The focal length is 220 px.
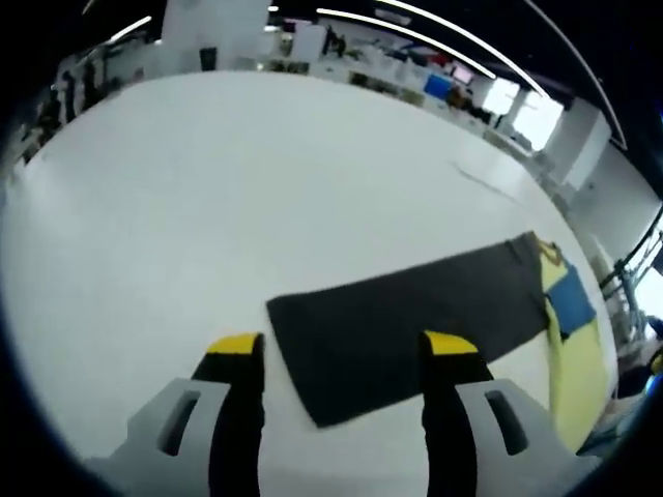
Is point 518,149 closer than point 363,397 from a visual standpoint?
No

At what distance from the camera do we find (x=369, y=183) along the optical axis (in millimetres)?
252

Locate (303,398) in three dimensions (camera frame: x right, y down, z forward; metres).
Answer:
(-0.021, 0.087, 0.099)

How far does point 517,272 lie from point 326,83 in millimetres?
837

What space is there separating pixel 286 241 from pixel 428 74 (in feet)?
8.079

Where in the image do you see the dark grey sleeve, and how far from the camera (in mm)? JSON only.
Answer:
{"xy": [414, 311], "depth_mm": 155}

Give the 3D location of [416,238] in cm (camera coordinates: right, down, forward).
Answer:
(7.6, -0.4, 21.0)

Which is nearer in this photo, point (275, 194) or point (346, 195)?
point (275, 194)

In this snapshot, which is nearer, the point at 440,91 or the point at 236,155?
the point at 236,155

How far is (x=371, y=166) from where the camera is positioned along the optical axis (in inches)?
11.18

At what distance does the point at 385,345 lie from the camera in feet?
0.435

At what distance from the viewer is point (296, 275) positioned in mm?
152

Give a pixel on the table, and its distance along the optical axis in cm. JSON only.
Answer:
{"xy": [206, 186], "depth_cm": 18.7}

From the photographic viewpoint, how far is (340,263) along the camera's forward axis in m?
0.168

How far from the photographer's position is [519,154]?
6.011 feet

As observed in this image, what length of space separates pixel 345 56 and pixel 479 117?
3820 mm

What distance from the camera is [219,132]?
10.46 inches

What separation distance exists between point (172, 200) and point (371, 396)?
0.762 feet

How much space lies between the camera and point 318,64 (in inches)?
61.81
